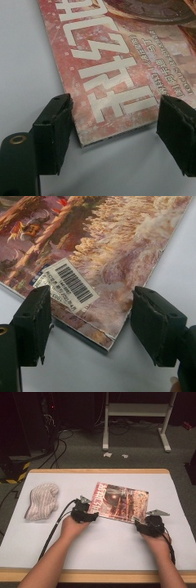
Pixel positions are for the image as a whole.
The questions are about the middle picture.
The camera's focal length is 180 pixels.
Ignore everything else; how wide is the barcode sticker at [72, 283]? Approximately 0.7 inches.
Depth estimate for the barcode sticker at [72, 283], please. I'd estimate 4.2 inches.
